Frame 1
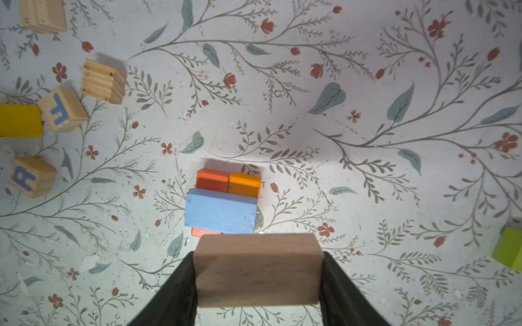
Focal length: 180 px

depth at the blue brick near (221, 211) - 15 centimetres
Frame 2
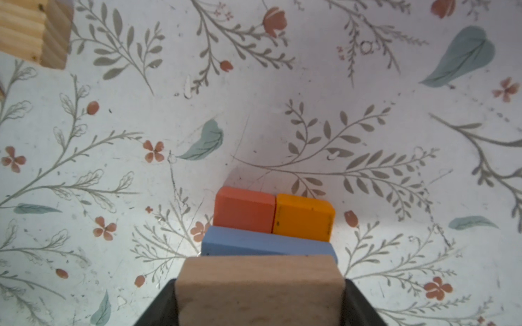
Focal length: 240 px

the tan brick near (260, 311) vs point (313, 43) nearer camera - the tan brick near (260, 311)
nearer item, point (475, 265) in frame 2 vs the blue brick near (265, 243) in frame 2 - the blue brick near (265, 243) in frame 2
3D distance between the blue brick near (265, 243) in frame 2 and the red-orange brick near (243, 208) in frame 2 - 2 centimetres
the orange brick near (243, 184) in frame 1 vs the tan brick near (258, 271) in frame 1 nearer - the tan brick
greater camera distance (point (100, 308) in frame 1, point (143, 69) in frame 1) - point (100, 308) in frame 1
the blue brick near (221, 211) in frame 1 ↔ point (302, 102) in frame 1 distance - 11 centimetres
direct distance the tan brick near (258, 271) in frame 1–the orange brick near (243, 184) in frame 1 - 9 centimetres
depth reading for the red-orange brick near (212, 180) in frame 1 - 16 centimetres
